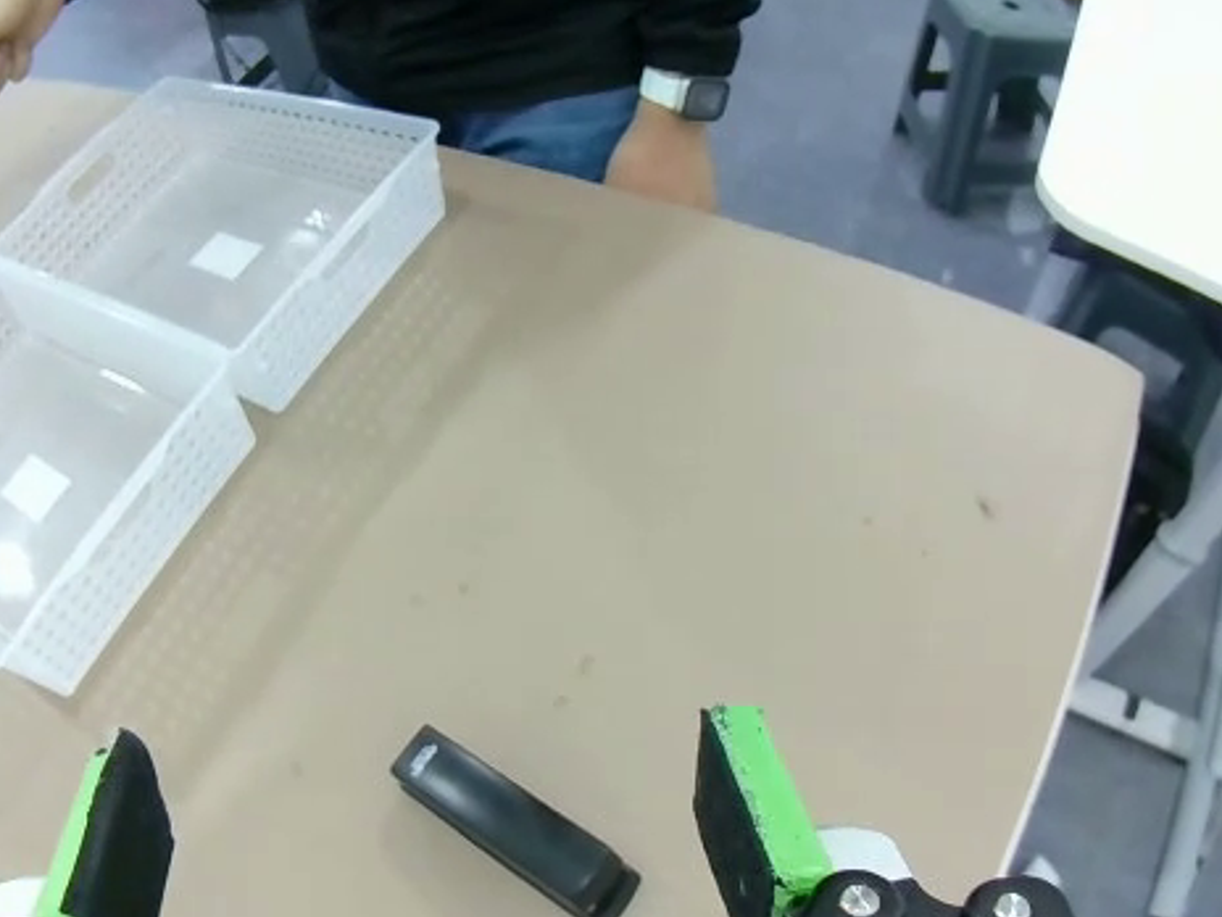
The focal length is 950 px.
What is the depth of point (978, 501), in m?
0.466
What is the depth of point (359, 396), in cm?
57.0
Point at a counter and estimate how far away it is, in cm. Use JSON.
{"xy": [786, 472], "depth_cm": 49.4}
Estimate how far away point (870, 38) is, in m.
2.091
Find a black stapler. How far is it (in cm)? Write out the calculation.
Pixel: (514, 828)
Endpoints: (403, 747), (626, 906)
Size in pixels = √((626 − 403)² + (906 − 747)²) = 274 px
True size ≈ 12.1 cm
Depth = focal length × true size ÷ size in pixels = 950 × 12.1 ÷ 274 = 42.0 cm
